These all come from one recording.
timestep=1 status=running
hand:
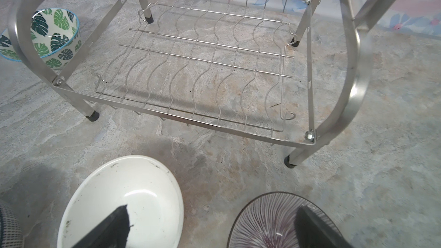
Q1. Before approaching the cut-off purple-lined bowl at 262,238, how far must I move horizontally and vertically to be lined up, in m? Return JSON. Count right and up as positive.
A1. {"right_m": 0.060, "up_m": -0.122}

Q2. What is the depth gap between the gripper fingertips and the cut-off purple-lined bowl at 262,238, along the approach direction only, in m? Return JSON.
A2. {"value_m": 0.059}

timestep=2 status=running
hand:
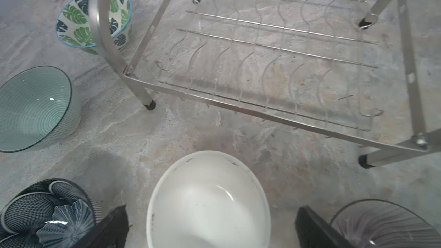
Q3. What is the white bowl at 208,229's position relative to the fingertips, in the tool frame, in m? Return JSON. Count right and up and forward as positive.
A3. {"right_m": -0.003, "up_m": -0.124, "forward_m": 0.070}

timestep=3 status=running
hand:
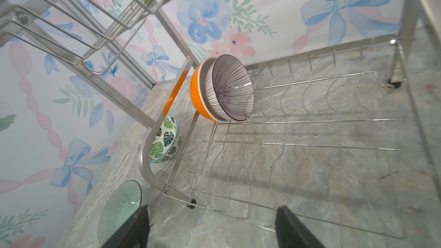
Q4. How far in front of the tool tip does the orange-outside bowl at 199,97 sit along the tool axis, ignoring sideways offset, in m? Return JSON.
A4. {"value_m": 0.207}

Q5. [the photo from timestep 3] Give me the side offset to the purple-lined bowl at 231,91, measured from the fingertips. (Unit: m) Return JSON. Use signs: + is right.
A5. {"right_m": 0.043}

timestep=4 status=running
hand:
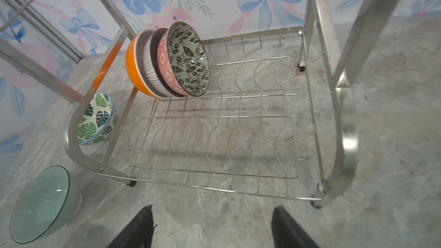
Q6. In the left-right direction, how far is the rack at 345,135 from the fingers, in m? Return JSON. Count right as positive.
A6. {"right_m": 0.106}

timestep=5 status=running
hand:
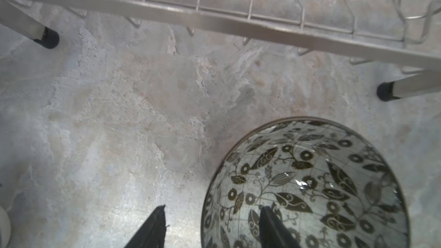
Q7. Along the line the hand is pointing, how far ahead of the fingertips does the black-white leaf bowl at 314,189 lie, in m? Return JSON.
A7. {"value_m": 0.042}

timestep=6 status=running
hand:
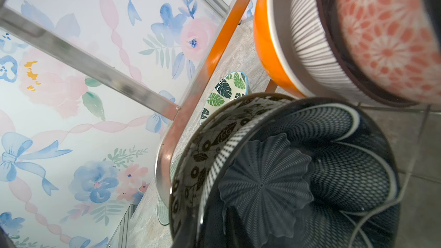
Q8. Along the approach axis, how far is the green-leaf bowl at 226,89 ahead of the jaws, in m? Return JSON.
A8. {"value_m": 0.270}

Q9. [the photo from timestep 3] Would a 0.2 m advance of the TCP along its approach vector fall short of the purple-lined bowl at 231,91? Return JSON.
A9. {"value": true}

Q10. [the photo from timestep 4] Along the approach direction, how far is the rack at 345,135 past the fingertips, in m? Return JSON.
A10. {"value_m": 0.053}

